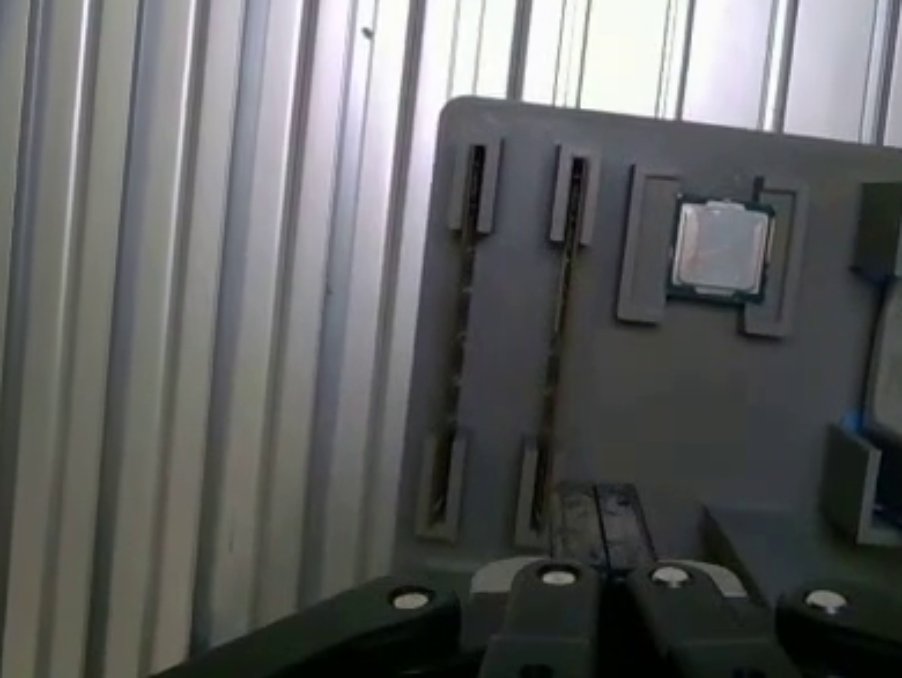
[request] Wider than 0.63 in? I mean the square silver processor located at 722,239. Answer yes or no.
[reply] Yes.
